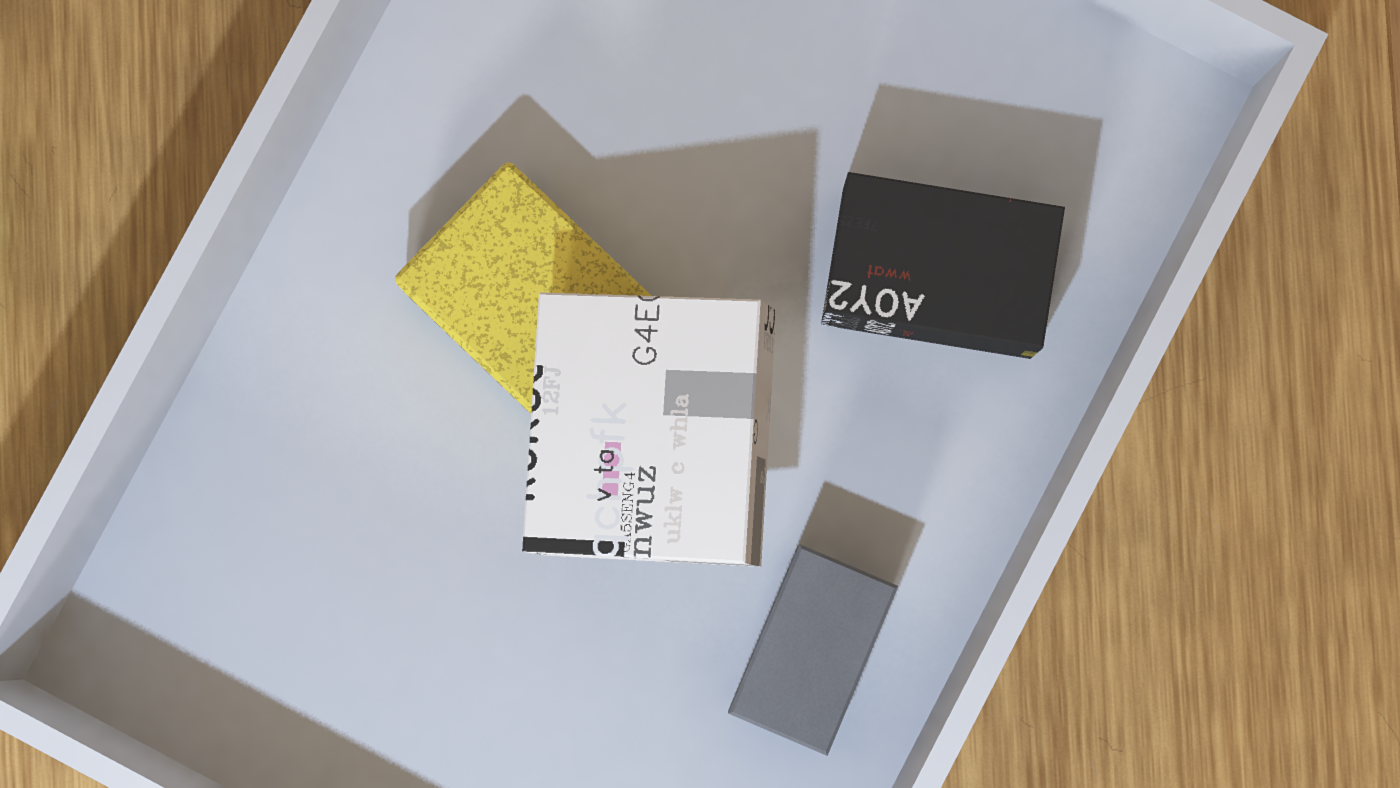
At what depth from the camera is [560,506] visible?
925 mm

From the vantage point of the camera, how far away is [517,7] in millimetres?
1003

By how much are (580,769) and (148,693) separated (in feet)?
0.499

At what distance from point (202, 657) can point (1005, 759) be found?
281 millimetres

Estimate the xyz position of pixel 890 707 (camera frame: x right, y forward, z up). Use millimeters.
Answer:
(66, 982, -109)

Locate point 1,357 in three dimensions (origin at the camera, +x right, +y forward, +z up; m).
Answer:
(-0.245, 0.997, 0.013)

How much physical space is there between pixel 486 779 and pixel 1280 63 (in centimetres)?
36.3

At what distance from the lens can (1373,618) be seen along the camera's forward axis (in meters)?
0.987

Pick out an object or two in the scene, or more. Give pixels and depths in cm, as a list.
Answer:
- block (812,649): 95.0 cm

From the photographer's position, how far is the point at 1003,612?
913 mm

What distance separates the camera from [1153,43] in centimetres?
100.1

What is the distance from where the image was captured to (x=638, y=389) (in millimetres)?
923

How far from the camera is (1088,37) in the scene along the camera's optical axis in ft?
3.285

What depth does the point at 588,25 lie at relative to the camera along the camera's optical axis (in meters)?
1.003

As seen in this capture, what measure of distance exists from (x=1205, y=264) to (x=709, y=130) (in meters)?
0.186
